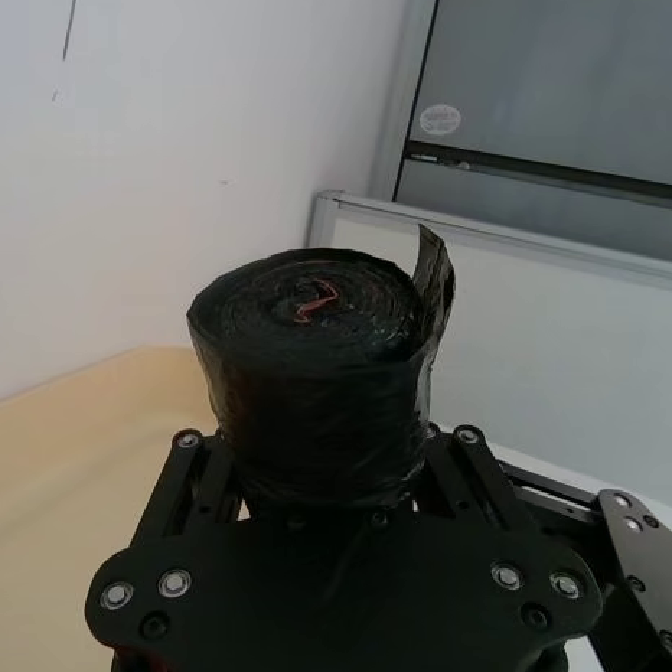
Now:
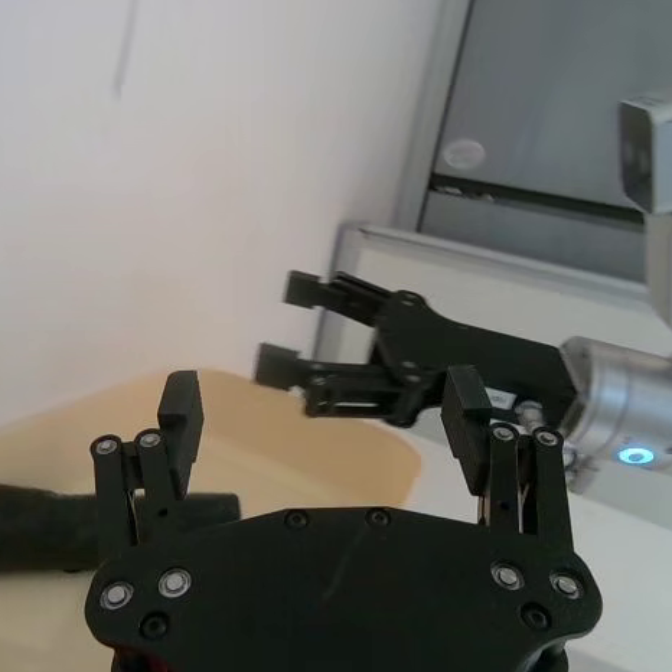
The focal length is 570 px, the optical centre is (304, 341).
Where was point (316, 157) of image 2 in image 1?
[287, 123]
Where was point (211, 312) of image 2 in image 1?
[180, 285]
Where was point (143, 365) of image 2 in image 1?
[109, 342]
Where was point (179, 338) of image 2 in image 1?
[147, 313]
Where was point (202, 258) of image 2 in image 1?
[169, 230]
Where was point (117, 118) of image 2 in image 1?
[69, 80]
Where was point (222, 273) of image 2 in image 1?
[191, 245]
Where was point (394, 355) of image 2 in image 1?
moved
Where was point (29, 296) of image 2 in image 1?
out of view
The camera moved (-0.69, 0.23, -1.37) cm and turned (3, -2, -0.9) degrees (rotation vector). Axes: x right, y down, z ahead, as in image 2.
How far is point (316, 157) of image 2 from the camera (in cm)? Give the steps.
In image 1: (287, 123)
Lens distortion: small
Corrected for the turn = (287, 123) rotated by (-3, 2, 0.9) degrees = (310, 157)
Parallax in x = 310 − 316 = -6 px, too small to triangulate
Depth ≈ 72.5 cm
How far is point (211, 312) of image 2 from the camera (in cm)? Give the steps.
In image 1: (180, 285)
Lens distortion: small
Corrected for the turn = (180, 285) rotated by (-3, 2, 0.9) degrees = (202, 314)
Parallax in x = 202 − 211 = -9 px, too small to triangulate
Depth ≈ 59.9 cm
